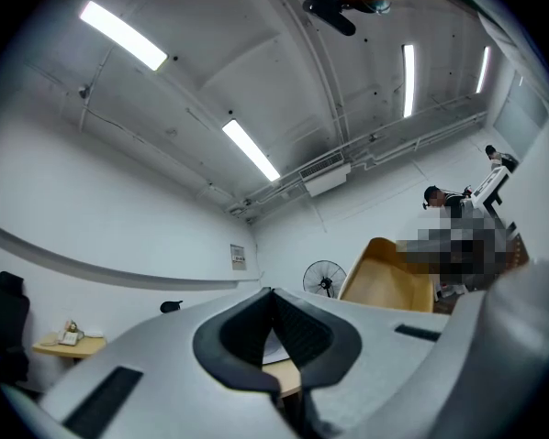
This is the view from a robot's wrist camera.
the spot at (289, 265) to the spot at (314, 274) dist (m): 0.9
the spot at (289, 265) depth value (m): 3.2
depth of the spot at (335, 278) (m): 2.2
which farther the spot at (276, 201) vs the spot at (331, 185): spot at (276, 201)
